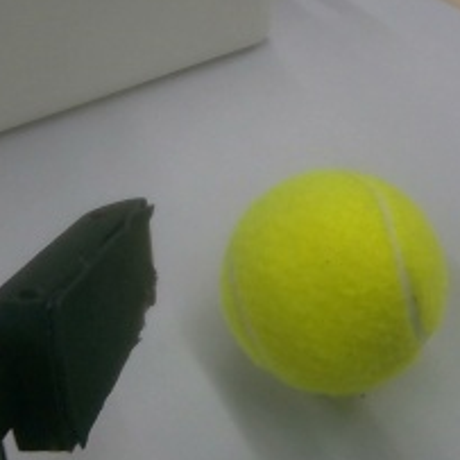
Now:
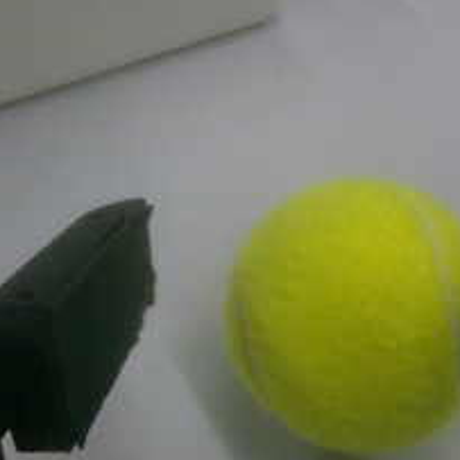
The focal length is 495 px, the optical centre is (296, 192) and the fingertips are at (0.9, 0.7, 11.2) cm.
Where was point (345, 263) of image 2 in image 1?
[314, 232]
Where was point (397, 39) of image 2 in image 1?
[377, 57]
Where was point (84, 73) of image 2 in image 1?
[96, 94]
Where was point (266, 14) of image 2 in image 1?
[257, 38]
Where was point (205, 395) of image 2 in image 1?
[207, 362]
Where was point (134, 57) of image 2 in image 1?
[140, 79]
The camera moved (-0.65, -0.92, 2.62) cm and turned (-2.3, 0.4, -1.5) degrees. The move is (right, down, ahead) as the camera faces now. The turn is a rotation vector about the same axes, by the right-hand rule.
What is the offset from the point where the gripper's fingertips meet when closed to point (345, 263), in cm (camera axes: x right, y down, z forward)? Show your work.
Same point in image 1: (314, 232)
Lens distortion: small
Corrected for the turn = (314, 232) rotated by (2.3, -0.4, 1.5) degrees = (310, 212)
Shift in y = 212 - 263 = -51 px
Pixels from centre = 212 - 192 = 20 px
Depth = (focal length * move down - pixels from centre * move ahead) / shift = (495 * (-0.92) - 20 * 2.62) / (-51) = (-455.4 - 52.4) / (-51) = -507.8 / (-51) = 10.0 cm
Right of the camera = (x - centre x) * depth / focal length = (345 - 296) * 10.0 / 495 = 1.0 cm
Down from the camera = (y - centre y) * depth / focal length = (263 - 192) * 10.0 / 495 = 1.4 cm
From the fingertips = (right, down, depth) - fingertips = (1.0, 1.4, 10.0) - (0.9, 0.7, 11.2) = (0.1, 0.7, -1.2) cm
Between the fingers? yes
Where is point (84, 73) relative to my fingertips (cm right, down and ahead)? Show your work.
Same point in image 1: (96, 94)
Lens distortion: small
Corrected for the turn = (96, 94) rotated by (2.3, -0.4, 1.5) degrees = (93, 68)
Shift in x = 93 - 84 = 9 px, too small to triangulate
Depth by eye ≈ 22.0 cm
Right of the camera = (x - centre x) * depth / focal length = (84 - 296) * 22.0 / 495 = -9.4 cm
Down from the camera = (y - centre y) * depth / focal length = (73 - 192) * 22.0 / 495 = -5.3 cm
From the fingertips = (right, down, depth) - fingertips = (-9.4, -5.3, 22.0) - (0.9, 0.7, 11.2) = (-10.3, -6.0, 10.8) cm
Between the fingers? no
